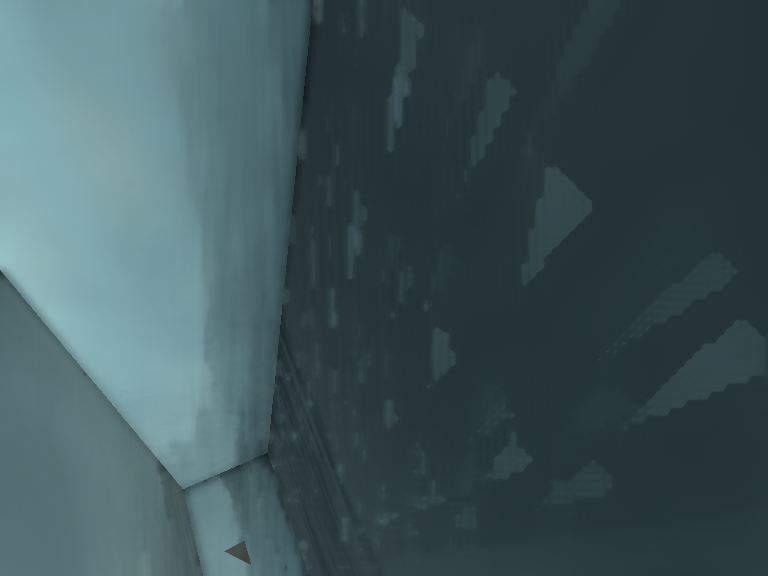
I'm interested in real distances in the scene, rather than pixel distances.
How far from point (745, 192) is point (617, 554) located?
0.309ft

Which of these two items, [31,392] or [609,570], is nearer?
[609,570]

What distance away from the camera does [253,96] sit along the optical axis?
199mm

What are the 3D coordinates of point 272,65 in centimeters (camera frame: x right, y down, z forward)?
(-5.3, -10.5, 19.1)

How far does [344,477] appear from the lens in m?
0.33

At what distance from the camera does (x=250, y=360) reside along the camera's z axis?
0.44 meters

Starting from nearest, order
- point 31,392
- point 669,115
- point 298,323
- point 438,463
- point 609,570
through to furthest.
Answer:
point 669,115 < point 609,570 < point 438,463 < point 31,392 < point 298,323

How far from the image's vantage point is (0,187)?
18.0cm

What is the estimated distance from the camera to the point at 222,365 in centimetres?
41.8

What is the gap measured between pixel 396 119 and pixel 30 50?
0.446 feet

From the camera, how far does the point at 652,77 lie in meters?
0.07

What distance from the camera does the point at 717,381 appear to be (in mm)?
75

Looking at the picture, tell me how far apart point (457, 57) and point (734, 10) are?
2.52 inches

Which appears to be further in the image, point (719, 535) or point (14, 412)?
point (14, 412)

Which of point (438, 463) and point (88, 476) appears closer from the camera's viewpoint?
point (438, 463)

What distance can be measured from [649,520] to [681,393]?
0.118ft

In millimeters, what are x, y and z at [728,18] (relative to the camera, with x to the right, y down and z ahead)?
(53, -41, 61)

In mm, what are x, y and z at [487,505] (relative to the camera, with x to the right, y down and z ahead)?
(40, 83, 154)

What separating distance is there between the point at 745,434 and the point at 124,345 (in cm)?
36.2

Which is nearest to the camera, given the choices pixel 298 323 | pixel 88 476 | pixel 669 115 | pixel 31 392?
pixel 669 115

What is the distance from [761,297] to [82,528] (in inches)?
12.22

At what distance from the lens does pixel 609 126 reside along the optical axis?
0.08 meters

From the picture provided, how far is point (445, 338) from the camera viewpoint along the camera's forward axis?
0.494 feet
